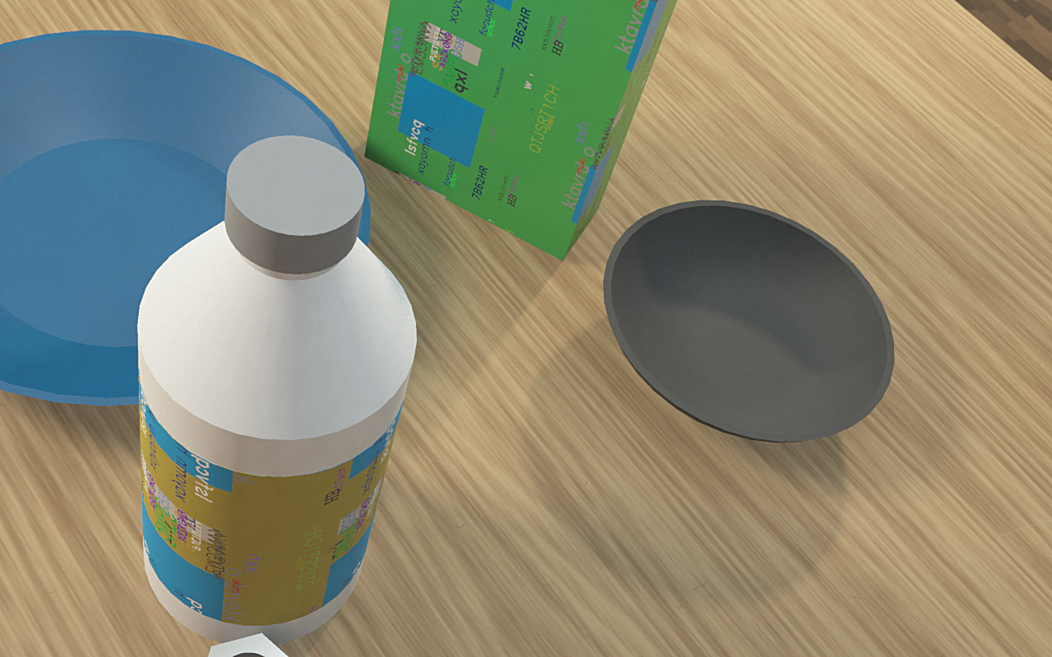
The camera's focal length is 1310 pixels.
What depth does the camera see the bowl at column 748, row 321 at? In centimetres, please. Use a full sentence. The camera is separated from the bowl at column 748, row 321 by 51.5 cm.
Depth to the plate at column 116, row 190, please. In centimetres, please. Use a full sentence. Relative to the camera, the plate at column 116, row 190 sits at a depth of 48.7 cm.
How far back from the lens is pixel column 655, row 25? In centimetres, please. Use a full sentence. Along the camera's viewing axis, pixel column 655, row 25 is 43.9 cm out.
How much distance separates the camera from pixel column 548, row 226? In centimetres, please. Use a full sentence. Measured from the camera, pixel column 548, row 226 is 50.9 cm away.
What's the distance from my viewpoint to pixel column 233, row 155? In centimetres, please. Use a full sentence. Measured from the camera, pixel column 233, row 155 is 50.6 cm away.
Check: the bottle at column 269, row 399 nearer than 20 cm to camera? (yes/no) no
